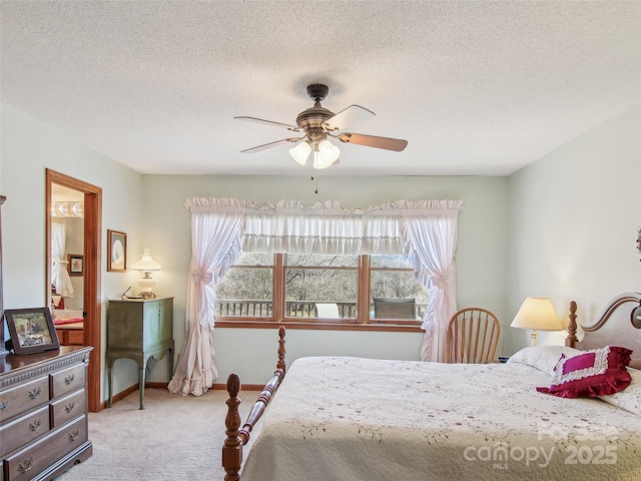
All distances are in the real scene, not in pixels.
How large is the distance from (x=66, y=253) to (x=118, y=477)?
354cm

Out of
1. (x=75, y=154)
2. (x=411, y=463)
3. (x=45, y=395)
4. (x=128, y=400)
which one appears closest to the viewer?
(x=411, y=463)

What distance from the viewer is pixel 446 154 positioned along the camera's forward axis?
4.13 metres

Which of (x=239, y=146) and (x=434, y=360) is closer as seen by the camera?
(x=239, y=146)

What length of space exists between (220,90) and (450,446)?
2.32 m

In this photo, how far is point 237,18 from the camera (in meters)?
1.89

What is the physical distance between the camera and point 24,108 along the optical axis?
3.05 meters

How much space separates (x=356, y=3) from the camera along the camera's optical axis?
1.78 m

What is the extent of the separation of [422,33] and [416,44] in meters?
0.10

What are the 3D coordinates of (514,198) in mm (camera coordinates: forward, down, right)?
(4867, -463, 2159)

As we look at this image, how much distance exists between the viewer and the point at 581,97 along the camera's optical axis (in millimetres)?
2727

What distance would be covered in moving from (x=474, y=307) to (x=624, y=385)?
2609mm

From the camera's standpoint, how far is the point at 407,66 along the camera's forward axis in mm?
2328

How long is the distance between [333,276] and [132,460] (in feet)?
9.06

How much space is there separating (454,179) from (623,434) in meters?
3.44

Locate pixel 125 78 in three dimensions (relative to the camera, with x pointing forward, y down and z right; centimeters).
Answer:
(252, -93, -113)

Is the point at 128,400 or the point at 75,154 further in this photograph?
the point at 128,400

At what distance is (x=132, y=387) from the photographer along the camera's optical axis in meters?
4.88

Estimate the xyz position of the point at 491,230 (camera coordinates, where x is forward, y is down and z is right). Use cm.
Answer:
(505, -11, 198)

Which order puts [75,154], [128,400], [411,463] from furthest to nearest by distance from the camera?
1. [128,400]
2. [75,154]
3. [411,463]

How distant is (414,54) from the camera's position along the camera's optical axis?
2.20 metres

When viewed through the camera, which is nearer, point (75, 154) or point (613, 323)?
point (613, 323)

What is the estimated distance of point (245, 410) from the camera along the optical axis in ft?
13.9
